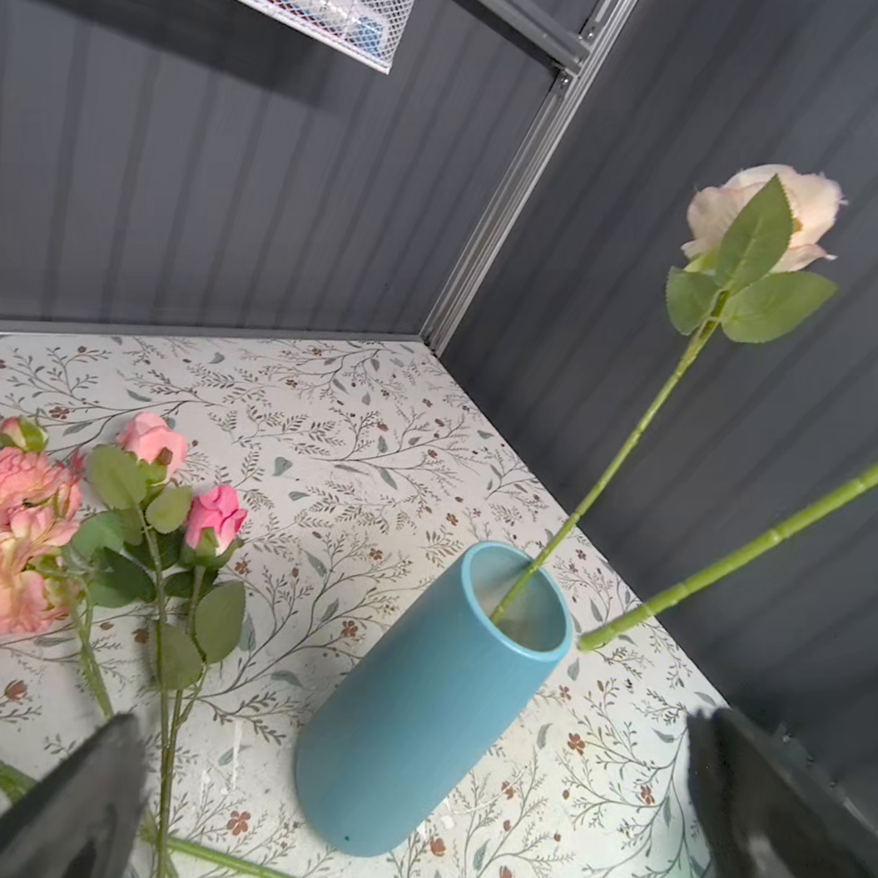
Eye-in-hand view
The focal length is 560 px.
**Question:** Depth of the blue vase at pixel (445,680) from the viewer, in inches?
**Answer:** 11.4 inches

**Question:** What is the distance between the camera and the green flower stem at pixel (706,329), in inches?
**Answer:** 12.3 inches

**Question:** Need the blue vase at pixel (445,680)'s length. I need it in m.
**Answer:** 0.219 meters

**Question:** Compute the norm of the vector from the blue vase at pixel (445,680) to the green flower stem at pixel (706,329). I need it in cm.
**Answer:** 22.8 centimeters

